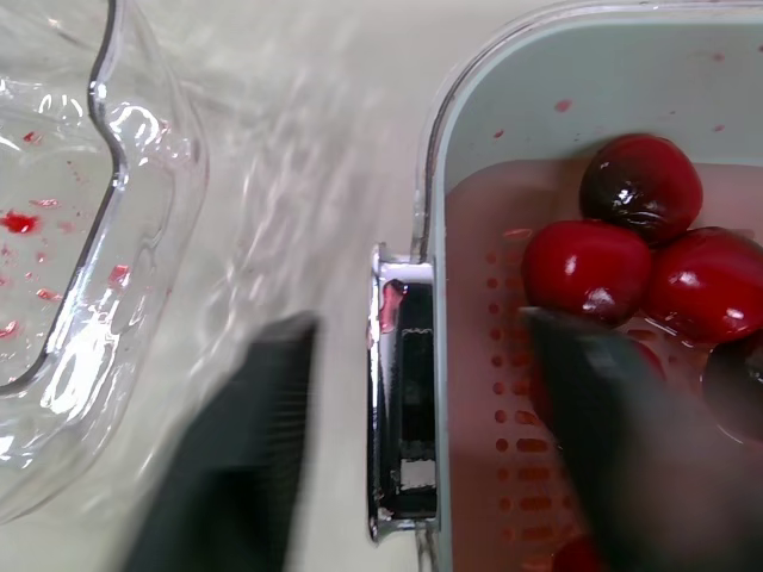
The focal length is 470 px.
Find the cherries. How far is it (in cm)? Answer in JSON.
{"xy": [596, 268], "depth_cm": 11.5}
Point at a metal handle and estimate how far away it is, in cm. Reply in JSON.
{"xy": [399, 417], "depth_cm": 8.1}
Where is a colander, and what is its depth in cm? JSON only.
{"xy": [502, 405], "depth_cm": 12.5}
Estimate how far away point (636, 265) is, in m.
0.118
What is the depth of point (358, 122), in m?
0.165
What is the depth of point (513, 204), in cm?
14.1
